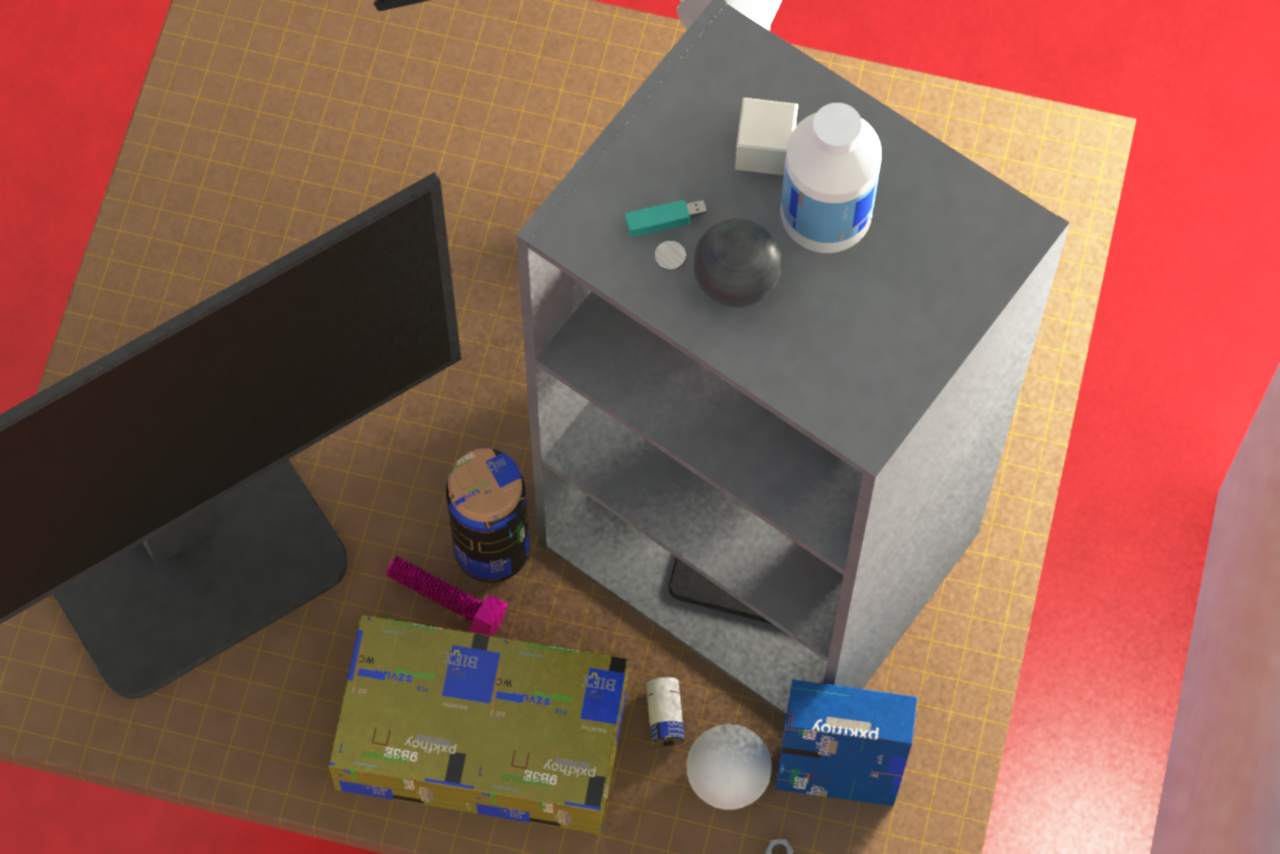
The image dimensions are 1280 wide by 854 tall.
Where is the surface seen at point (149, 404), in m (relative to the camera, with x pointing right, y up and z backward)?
(-0.354, 0.016, -2.314)

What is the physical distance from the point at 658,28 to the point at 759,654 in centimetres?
58.3

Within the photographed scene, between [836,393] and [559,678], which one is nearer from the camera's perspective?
[836,393]

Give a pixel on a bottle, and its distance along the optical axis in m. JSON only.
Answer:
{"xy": [830, 179], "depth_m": 1.990}

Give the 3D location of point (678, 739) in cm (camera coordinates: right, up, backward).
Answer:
(3.0, -24.7, -253.6)

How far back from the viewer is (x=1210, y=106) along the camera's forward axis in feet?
12.02

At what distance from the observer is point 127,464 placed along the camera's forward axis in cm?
237.9

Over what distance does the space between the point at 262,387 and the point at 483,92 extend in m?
0.48

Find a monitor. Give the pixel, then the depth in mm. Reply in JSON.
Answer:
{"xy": [206, 444], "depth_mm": 2430}

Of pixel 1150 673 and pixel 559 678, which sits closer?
pixel 559 678

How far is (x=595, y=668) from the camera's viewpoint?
250.5 centimetres

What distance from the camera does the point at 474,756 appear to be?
2478mm

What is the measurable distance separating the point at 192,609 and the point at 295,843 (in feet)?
2.63

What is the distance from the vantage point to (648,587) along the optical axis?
102.11 inches

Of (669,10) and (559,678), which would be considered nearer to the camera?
(559,678)

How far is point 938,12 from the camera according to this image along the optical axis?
3.71 m

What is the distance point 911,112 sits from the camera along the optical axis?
109.02 inches

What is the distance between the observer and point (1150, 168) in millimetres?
3634

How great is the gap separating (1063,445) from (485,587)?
0.49 meters
